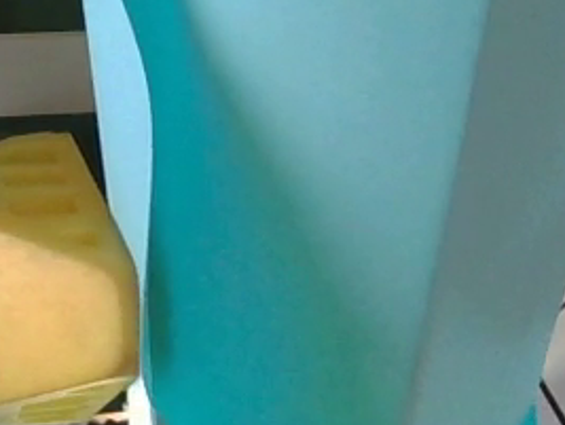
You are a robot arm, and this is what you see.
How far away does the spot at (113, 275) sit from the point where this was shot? I'd say 11.0 cm.
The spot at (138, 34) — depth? Approximately 10.0 cm.
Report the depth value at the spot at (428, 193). Close to 10.5 cm.
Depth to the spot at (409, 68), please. 10.0 cm or so.
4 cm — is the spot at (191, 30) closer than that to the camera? no
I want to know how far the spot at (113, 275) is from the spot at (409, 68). Estimated: 4.6 cm.
